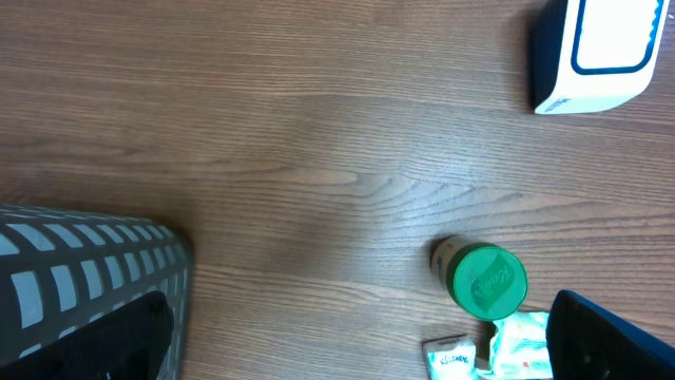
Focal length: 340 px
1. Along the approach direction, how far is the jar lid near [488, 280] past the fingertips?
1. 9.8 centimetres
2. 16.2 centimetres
2
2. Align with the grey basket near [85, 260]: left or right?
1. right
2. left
2
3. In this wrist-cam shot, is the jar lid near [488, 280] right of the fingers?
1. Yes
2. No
1
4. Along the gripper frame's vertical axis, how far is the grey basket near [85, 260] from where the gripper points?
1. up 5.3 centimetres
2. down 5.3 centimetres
2
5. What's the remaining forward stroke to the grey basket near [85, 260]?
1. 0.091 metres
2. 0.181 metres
1
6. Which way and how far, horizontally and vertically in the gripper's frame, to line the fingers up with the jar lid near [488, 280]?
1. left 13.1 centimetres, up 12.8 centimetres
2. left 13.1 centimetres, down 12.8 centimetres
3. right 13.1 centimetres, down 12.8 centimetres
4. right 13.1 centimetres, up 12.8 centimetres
3
